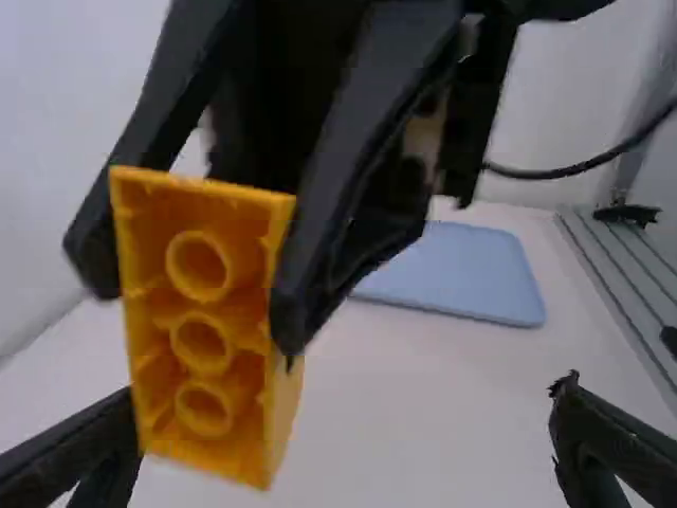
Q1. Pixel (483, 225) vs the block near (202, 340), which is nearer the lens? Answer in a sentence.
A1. Pretty sure it's the block near (202, 340).

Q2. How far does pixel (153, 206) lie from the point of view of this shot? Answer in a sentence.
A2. It's roughly 0.076 metres from the lens.

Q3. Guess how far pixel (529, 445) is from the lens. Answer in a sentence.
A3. Pixel (529, 445) sits about 0.375 metres away.

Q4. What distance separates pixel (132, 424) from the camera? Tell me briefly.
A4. 0.088 metres from the camera.

